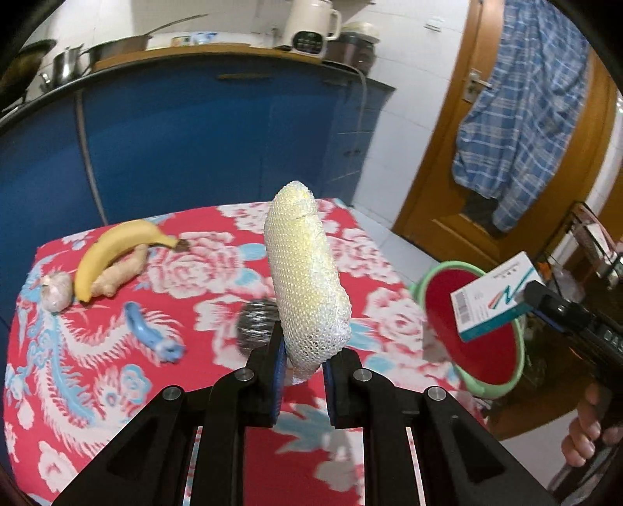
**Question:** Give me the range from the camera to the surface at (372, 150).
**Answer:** 118.2 cm

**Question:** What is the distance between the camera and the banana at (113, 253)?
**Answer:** 22.6 cm

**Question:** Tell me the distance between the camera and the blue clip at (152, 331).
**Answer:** 19.2 cm

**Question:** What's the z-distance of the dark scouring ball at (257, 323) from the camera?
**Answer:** 18.6 cm

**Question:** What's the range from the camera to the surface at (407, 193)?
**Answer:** 119.5 cm

